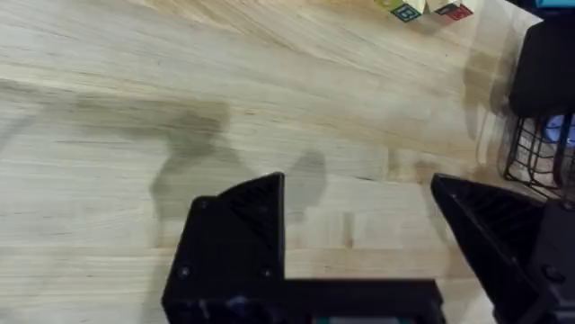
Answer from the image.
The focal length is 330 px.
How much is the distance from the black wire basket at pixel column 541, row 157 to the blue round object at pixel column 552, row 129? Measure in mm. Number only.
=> 53
